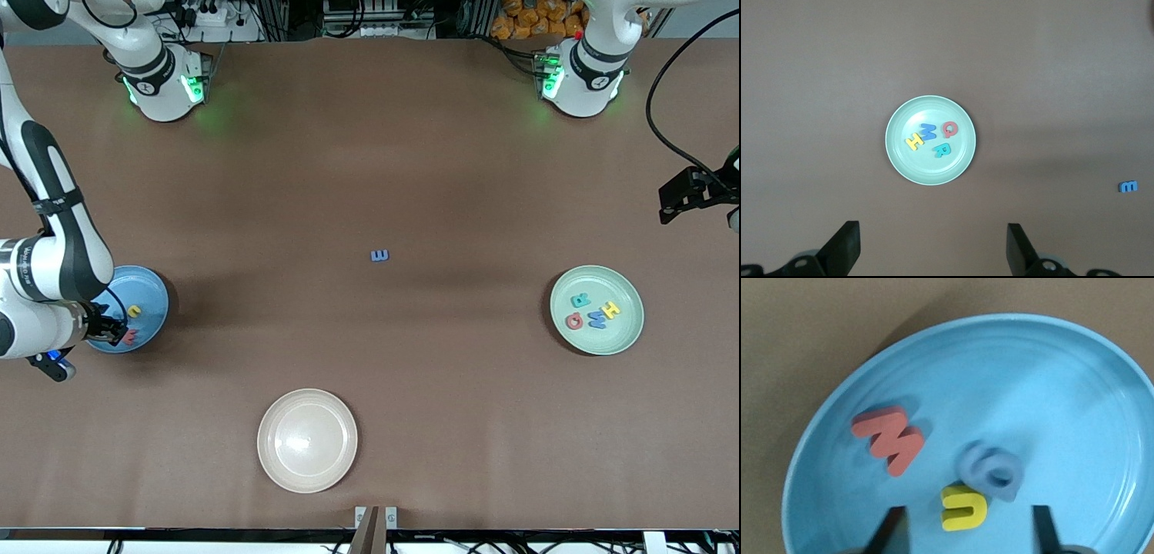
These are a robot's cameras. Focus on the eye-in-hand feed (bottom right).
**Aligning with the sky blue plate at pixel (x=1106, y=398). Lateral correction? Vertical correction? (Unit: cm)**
right 6.9, up 4.5

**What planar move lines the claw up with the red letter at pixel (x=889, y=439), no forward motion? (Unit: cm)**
left 3.9, up 3.0

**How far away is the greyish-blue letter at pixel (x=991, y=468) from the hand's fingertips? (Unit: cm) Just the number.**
4.6

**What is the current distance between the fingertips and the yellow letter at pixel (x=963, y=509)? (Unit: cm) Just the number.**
4.7

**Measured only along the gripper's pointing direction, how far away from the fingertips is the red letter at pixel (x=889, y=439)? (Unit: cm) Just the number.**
2.4

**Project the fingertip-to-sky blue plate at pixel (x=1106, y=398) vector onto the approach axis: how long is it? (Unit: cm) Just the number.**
4.7

